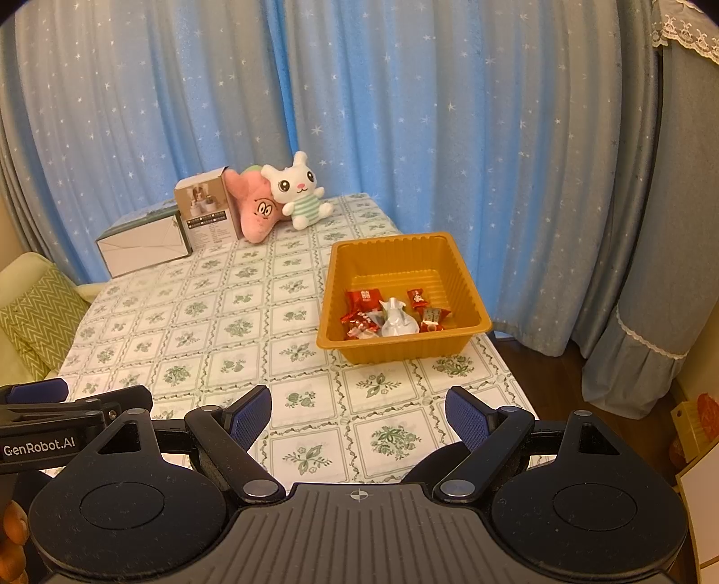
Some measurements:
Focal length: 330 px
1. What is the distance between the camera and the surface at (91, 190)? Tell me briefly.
The surface at (91, 190) sits about 101.1 centimetres away.
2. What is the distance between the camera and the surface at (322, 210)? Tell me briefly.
The surface at (322, 210) sits about 81.4 centimetres away.
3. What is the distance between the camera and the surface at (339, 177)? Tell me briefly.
The surface at (339, 177) sits about 96.2 centimetres away.
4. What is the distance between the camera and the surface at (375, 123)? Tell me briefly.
The surface at (375, 123) sits about 90.5 centimetres away.
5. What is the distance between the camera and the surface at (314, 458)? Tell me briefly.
The surface at (314, 458) sits about 34.8 centimetres away.
